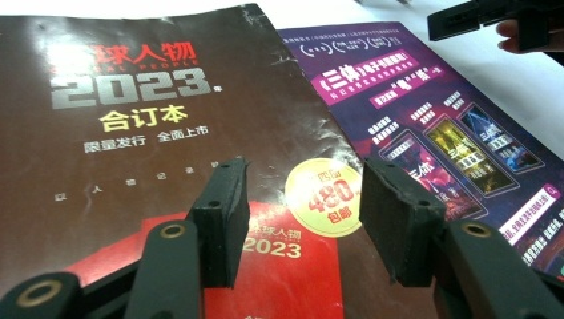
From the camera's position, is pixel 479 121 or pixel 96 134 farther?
pixel 479 121

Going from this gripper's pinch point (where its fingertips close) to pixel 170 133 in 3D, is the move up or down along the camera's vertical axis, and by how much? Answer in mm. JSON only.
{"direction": "up", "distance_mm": 21}

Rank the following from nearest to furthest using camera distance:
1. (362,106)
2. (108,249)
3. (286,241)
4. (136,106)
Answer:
(108,249), (286,241), (136,106), (362,106)

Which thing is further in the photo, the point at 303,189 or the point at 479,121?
the point at 479,121

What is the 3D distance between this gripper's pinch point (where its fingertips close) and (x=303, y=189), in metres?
0.035

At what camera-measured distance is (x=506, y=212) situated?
0.587ft

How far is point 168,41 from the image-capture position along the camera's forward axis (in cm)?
18.8

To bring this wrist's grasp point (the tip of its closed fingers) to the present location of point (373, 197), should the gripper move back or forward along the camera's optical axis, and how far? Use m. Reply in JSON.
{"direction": "back", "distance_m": 0.020}

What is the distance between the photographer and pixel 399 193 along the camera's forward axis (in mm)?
79

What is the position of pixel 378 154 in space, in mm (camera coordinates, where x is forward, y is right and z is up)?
(177, 59, 3)

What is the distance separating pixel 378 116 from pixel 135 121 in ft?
0.498

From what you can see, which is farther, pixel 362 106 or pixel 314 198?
pixel 362 106

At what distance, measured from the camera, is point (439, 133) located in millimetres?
208

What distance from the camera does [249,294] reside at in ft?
0.371

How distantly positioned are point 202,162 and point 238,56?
9.0 cm

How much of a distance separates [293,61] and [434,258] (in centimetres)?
16.0

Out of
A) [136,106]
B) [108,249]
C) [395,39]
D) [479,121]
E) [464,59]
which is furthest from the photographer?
[464,59]

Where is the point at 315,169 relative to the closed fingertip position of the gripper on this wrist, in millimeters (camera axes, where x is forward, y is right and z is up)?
(43, 9, 2)

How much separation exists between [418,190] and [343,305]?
0.067 metres

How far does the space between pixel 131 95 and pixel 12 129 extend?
52mm

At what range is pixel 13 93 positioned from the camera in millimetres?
136

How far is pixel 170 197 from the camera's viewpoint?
0.128 metres

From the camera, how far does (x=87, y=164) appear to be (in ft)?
0.414

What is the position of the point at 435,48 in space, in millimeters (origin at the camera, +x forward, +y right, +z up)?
(304, 163, 118)

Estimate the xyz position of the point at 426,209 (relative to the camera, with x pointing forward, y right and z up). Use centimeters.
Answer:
(7.1, 3.6, -1.2)

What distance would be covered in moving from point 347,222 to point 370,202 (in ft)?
0.162

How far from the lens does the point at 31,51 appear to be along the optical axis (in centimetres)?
15.4
